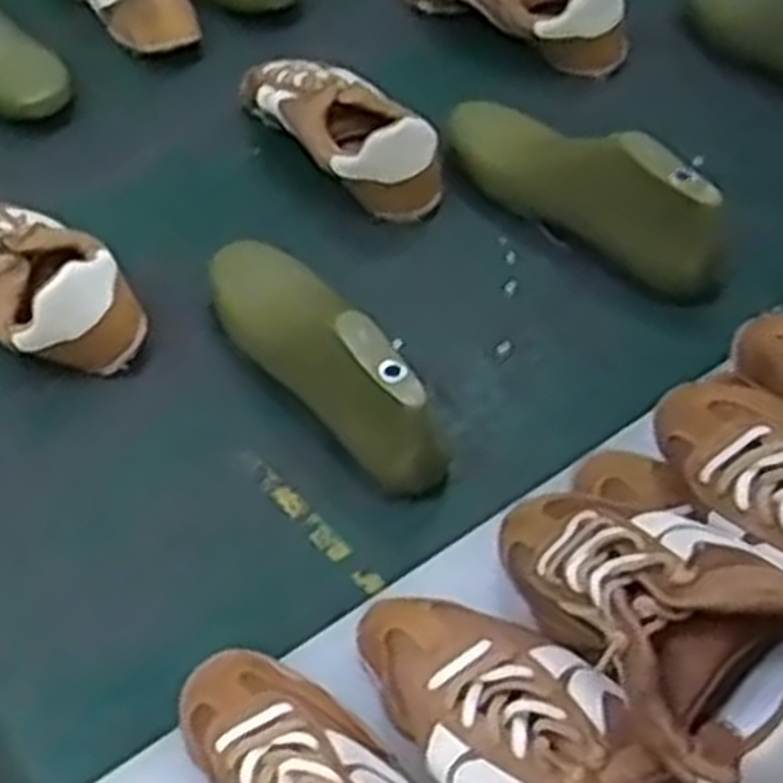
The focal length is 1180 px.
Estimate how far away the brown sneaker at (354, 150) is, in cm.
92.8
